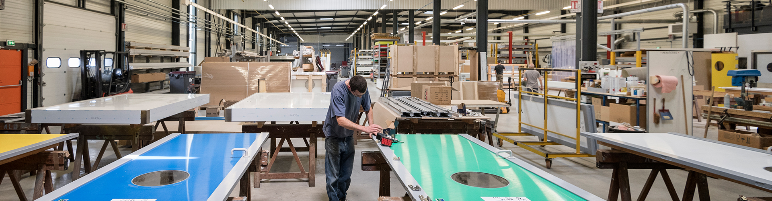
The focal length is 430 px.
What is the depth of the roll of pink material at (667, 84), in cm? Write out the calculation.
Opposite edges: (652, 84), (677, 84)
Physical size ≈ 35.9 cm
Apparent size = 677 - 652 = 25 px
Depth = focal length * physical size / apparent size = 430 * 35.9 / 25 = 617.5 cm
